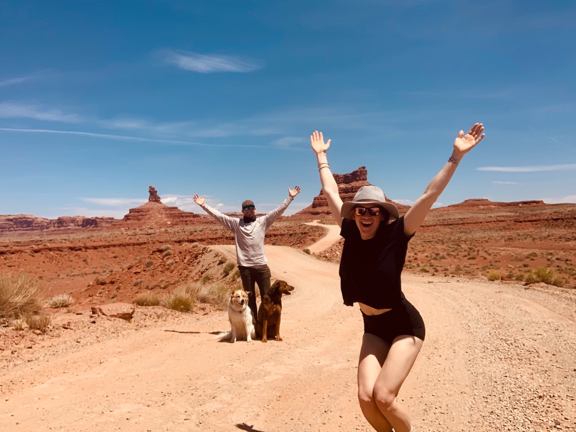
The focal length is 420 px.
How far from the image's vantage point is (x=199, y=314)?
458 inches

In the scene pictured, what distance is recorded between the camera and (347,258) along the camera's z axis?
3.20 m

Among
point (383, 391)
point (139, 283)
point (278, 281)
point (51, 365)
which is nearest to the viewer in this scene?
point (383, 391)

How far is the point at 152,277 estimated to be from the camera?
25.1m

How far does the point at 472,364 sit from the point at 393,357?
4019 millimetres

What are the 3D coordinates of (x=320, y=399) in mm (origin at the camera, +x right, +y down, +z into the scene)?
(380, 2147, 4973)

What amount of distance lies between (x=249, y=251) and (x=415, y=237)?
4781 cm

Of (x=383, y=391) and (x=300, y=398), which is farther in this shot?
(x=300, y=398)

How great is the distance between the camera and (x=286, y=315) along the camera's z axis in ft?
35.0

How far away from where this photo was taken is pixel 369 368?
302 centimetres

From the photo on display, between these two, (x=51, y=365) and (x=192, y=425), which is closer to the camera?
(x=192, y=425)

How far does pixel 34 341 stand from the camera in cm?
786

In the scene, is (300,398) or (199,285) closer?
(300,398)

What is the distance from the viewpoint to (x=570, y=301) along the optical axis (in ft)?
43.6

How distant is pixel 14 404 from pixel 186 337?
3.55 m

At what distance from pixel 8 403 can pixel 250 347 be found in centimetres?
349

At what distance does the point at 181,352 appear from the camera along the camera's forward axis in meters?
7.12

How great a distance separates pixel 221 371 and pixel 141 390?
112 cm

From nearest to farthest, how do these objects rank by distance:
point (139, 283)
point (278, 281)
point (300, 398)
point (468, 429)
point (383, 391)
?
point (383, 391) < point (468, 429) < point (300, 398) < point (278, 281) < point (139, 283)

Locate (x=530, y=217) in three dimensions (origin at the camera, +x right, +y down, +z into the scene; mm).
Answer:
(40143, 199, 70312)

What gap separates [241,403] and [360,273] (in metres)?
2.73

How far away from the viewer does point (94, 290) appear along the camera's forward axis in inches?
1008

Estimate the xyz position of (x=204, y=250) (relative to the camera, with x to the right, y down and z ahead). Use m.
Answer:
(-5.03, 2.06, 25.48)
